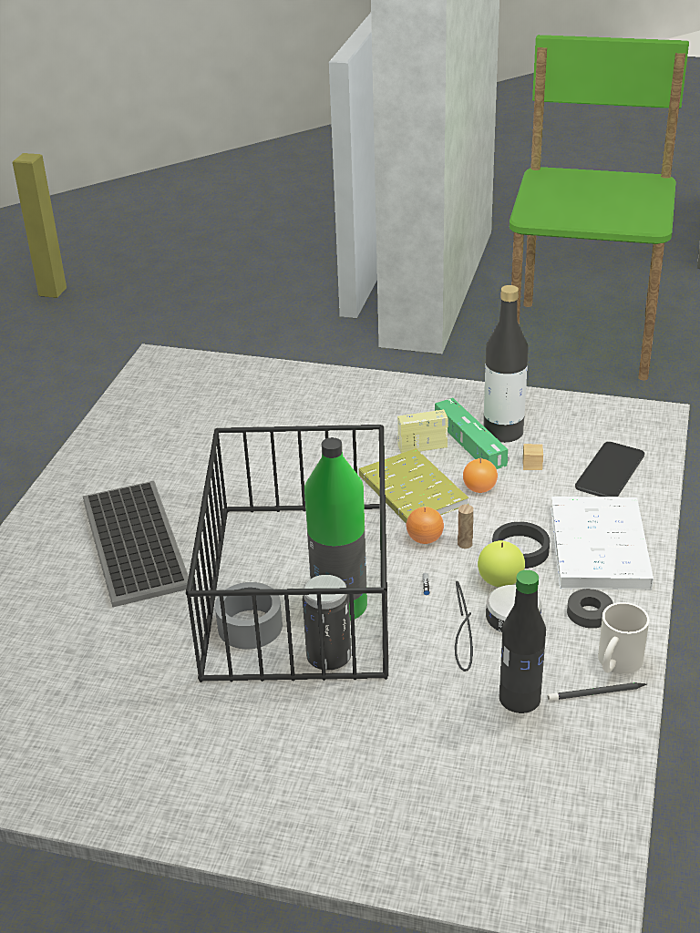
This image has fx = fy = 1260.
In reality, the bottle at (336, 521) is 9cm wide.
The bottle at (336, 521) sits 186cm from the camera.
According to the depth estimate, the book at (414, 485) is 224cm from the camera.
